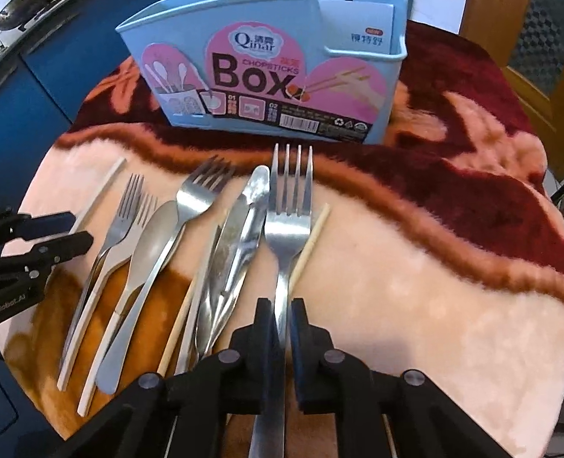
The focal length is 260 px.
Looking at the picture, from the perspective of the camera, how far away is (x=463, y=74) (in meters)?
0.208

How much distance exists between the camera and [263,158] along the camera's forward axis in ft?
0.568

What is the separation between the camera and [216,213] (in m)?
0.159

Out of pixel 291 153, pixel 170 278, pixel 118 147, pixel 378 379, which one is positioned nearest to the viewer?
pixel 378 379

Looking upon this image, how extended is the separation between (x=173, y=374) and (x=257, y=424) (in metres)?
0.054

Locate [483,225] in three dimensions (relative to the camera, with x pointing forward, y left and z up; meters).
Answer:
(0.134, -0.131, 0.004)

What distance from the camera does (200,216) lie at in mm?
159

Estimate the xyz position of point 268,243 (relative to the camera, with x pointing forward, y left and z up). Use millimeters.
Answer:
(144, 7, -8)

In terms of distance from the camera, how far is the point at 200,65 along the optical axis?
139 mm

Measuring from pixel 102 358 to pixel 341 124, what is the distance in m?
0.220

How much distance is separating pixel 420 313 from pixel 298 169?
0.364ft

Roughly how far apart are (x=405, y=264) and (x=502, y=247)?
77 millimetres

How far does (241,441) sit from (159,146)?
0.219 metres

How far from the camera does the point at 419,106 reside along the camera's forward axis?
0.187 metres

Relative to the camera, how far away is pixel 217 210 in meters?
0.159

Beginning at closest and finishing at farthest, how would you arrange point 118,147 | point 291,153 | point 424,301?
point 424,301, point 291,153, point 118,147

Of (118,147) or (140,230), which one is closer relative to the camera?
(140,230)

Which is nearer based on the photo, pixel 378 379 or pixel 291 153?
pixel 378 379

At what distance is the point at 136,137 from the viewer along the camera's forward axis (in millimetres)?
207

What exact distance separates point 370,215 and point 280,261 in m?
0.058

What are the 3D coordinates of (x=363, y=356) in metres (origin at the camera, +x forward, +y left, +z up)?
(0.115, -0.041, -0.063)

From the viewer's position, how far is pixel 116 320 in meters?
0.129

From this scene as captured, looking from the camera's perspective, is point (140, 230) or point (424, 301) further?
point (140, 230)
